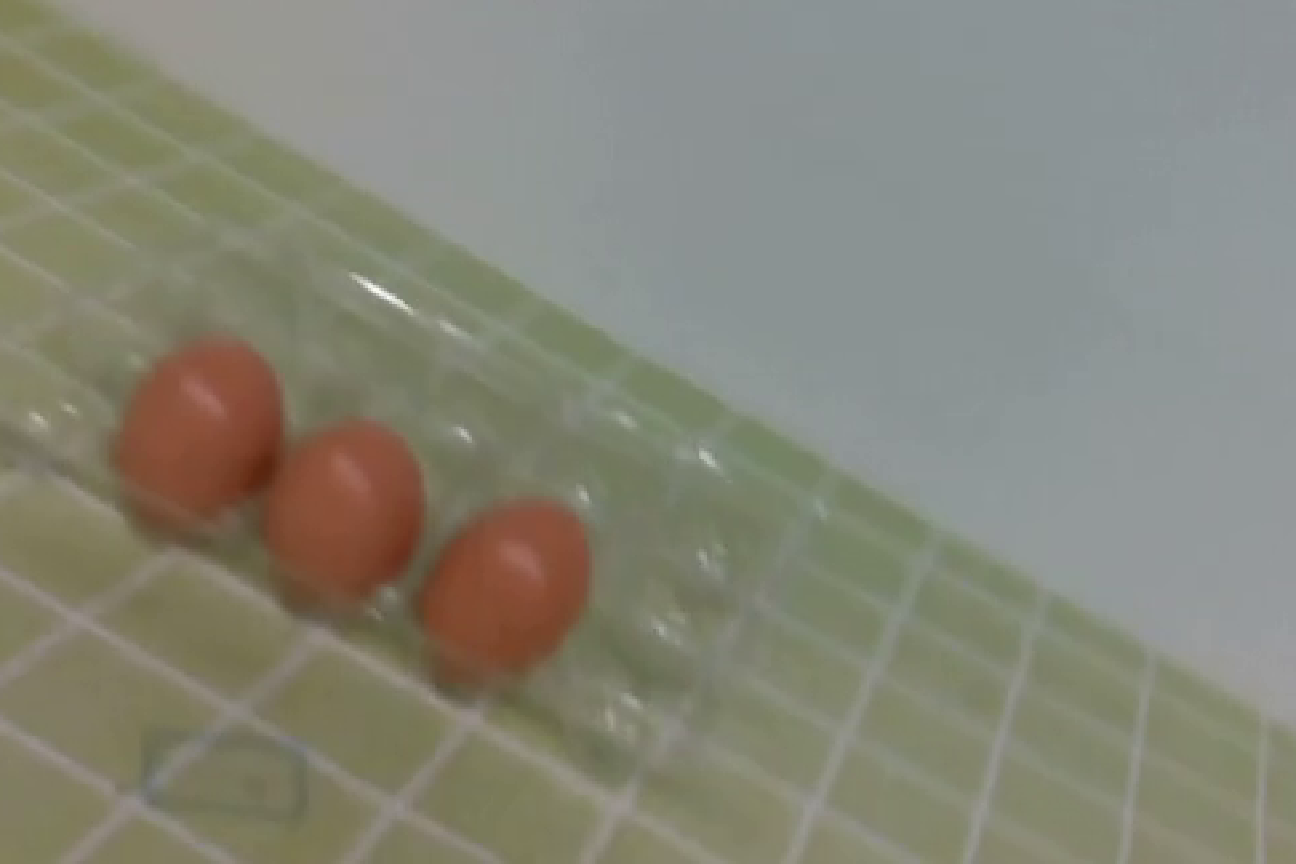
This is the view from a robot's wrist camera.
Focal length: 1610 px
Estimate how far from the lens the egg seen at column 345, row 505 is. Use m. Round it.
Approximately 0.42 meters.

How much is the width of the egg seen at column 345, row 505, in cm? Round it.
Approximately 4 centimeters.

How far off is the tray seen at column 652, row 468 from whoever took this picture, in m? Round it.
Approximately 0.57 meters.

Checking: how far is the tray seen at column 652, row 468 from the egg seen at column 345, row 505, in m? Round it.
Approximately 0.17 meters.

